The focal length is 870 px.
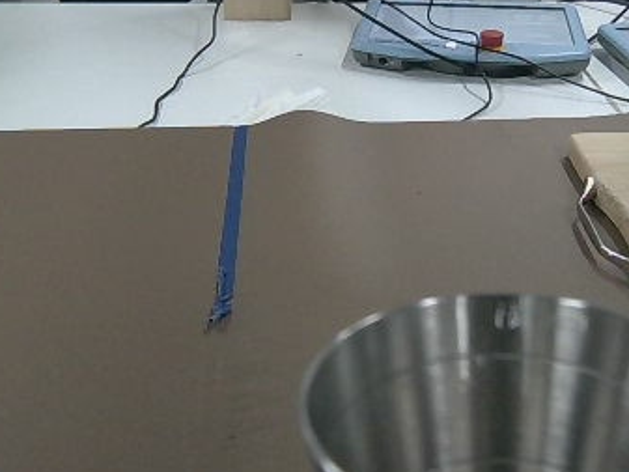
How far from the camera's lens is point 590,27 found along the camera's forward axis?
117.1 centimetres

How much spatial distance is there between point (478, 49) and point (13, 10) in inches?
26.50

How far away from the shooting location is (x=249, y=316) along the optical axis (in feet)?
1.517

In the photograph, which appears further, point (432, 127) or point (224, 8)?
point (224, 8)

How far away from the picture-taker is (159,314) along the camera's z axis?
1.532 feet

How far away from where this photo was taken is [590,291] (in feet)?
1.541

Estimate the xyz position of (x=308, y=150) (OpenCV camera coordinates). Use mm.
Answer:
(-4, -62, 631)

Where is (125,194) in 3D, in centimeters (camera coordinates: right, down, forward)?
(-12.0, -2.7, 57.9)

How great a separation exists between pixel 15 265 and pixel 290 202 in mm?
164

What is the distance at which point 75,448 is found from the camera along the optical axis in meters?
0.387

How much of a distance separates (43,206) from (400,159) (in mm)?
237

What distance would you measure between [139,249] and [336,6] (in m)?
0.853

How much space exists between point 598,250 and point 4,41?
0.903 metres

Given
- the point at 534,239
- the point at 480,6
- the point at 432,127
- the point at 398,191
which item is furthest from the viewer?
the point at 480,6

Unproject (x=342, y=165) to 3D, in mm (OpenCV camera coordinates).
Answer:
(20, -50, 610)

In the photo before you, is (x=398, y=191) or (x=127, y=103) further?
(x=127, y=103)

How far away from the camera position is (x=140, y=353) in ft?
1.445

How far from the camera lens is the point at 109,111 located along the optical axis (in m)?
0.957

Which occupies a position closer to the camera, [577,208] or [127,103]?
[577,208]

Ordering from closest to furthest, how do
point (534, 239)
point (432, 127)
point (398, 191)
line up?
point (534, 239) < point (398, 191) < point (432, 127)

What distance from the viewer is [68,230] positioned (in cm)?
54.2

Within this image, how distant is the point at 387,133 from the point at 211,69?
18.09 inches

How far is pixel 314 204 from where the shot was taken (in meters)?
0.564
